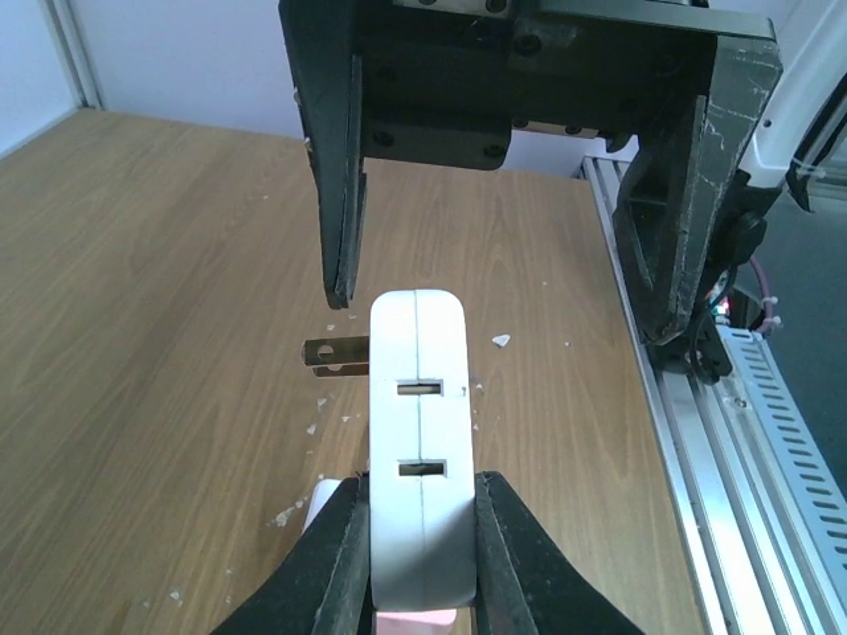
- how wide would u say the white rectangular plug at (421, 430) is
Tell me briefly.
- For the white rectangular plug at (421, 430), the width is 1.6 centimeters.
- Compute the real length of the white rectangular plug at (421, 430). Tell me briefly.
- The real-world length of the white rectangular plug at (421, 430) comes to approximately 5.1 centimeters.
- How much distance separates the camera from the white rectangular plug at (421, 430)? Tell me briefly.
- From the viewpoint of this photo, the white rectangular plug at (421, 430) is 8.1 centimeters away.
